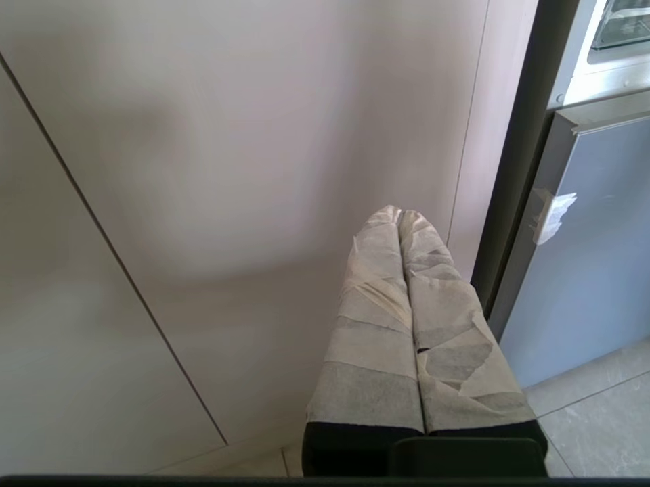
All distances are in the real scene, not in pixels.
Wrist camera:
Question: Point [186, 344] to point [266, 249], how far?
Answer: About 20.8 cm

Question: Could you tell me how far apart point [323, 111] and point [190, 308] really are?
Answer: About 33.0 cm

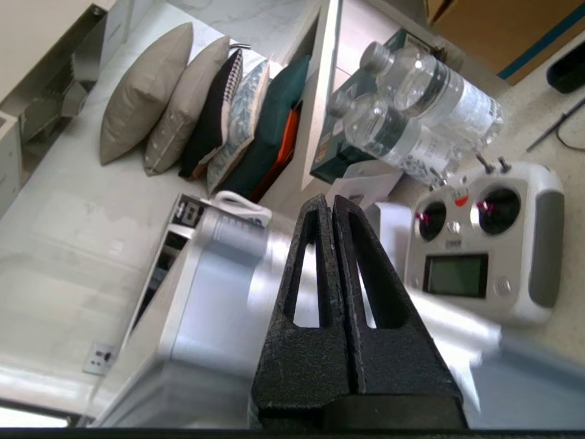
Question: Point [52, 196] to point [77, 381], how far?
Answer: About 64.3 cm

Question: Could you tell me how far apart point [456, 191] and point [475, 116] really are?
Answer: About 11.0 cm

